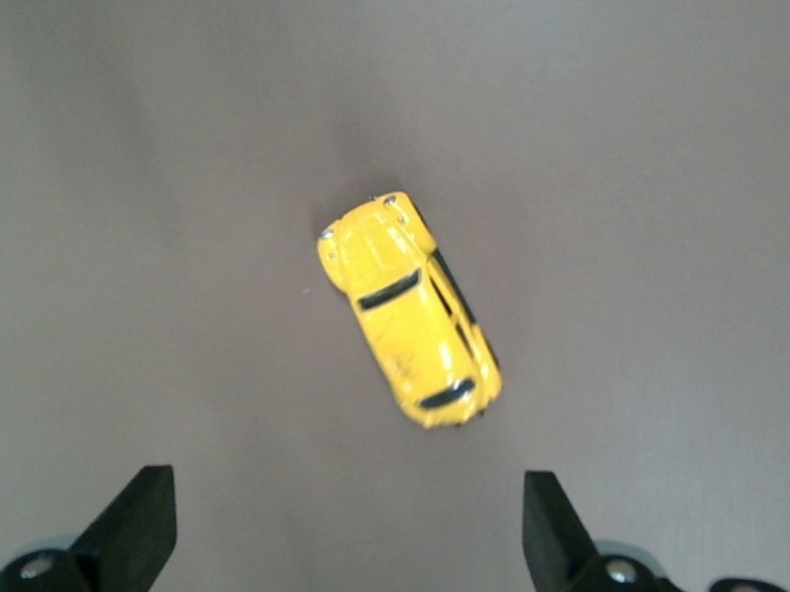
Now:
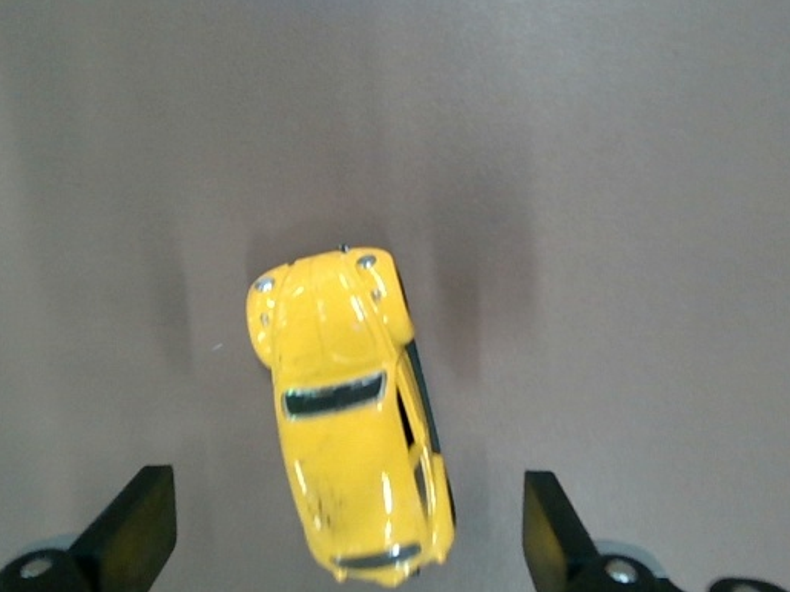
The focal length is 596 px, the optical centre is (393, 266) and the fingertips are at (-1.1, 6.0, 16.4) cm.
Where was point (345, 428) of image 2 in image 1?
[401, 308]
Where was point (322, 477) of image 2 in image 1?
[395, 344]
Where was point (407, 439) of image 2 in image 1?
[446, 309]
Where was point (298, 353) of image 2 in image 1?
[360, 271]
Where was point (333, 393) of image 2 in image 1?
[389, 289]
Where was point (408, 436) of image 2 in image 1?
[446, 307]
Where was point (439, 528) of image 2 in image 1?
[487, 370]
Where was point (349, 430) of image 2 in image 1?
[404, 308]
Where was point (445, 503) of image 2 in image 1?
[488, 356]
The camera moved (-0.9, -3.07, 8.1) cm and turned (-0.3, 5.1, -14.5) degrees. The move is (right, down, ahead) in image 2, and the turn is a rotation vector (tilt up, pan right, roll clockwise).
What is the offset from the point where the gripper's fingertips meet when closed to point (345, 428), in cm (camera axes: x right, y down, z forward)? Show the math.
Same point in image 1: (401, 308)
Lens distortion: small
Without the rotation = (401, 308) rotated by (0.3, -5.1, 14.5) degrees = (338, 299)
Shift in y = 299 - 428 = -129 px
Pixels from centre = 299 - 266 = 33 px
Depth = (focal length × move down - pixels from centre × move ahead) / shift = (596 × (-3.07) - 33 × 8.1) / (-129) = (-1829.72 - 267.3) / (-129) = -2097.02 / (-129) = 16.3 cm
Right of the camera = (x - centre x) × depth / focal length = (345 - 393) × 16.3 / 596 = -1.3 cm
Down from the camera = (y - centre y) × depth / focal length = (428 - 266) × 16.3 / 596 = 4.4 cm
From the fingertips = (right, down, depth) - fingertips = (-1.3, 4.4, 16.3) - (-1.1, 6.0, 16.4) = (-0.2, -1.6, -0.1) cm
Would closing now pinch that exact spot? maybe
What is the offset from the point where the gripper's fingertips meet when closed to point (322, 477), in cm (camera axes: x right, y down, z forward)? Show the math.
Same point in image 1: (395, 344)
Lens distortion: small
Without the rotation = (395, 344) rotated by (0.3, -5.1, 14.5) degrees = (323, 333)
Shift in y = 333 - 477 = -144 px
Pixels from centre = 333 - 266 = 67 px
Depth = (focal length × move down - pixels from centre × move ahead) / shift = (596 × (-3.07) - 67 × 8.1) / (-144) = (-1829.72 - 542.7) / (-144) = -2372.42 / (-144) = 16.5 cm
Right of the camera = (x - centre x) × depth / focal length = (322 - 393) × 16.5 / 596 = -2.0 cm
Down from the camera = (y - centre y) × depth / focal length = (477 - 266) × 16.5 / 596 = 5.8 cm
From the fingertips = (right, down, depth) - fingertips = (-2.0, 5.8, 16.5) - (-1.1, 6.0, 16.4) = (-0.9, -0.2, 0.1) cm
Would closing now pinch that exact spot? yes
